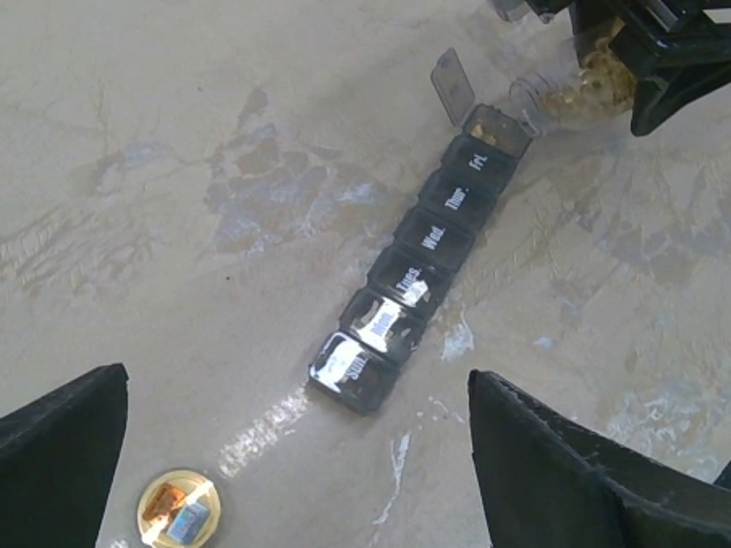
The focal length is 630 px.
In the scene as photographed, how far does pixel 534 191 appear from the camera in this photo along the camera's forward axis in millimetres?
388

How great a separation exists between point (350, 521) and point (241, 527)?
0.051 meters

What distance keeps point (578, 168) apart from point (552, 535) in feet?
1.109

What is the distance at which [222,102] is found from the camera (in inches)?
15.18

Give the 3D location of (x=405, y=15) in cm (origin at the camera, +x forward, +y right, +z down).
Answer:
(43.5, 2.7, -17.7)

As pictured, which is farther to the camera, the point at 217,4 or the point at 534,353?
the point at 217,4

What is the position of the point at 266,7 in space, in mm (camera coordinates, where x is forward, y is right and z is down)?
(422, -67, -180)

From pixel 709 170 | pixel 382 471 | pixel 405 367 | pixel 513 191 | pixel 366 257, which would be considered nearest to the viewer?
pixel 382 471

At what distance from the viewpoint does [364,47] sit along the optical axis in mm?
418

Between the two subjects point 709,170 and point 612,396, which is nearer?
point 612,396

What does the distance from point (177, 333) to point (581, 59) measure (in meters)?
0.258

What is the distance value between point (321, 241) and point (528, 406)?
0.248m

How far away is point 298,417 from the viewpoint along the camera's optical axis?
31.2 cm

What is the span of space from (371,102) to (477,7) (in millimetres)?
118

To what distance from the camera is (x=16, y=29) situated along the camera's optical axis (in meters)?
0.389

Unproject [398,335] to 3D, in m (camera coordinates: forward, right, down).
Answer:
(0.313, 0.016, 0.030)

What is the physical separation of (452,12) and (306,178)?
173 millimetres

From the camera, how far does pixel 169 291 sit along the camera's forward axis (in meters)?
0.330

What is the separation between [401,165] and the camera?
38.3 centimetres

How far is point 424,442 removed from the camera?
316mm

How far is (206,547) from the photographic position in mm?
282

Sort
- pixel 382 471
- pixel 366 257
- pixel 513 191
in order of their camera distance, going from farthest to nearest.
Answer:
pixel 513 191 → pixel 366 257 → pixel 382 471

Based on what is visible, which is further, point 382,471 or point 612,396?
point 612,396
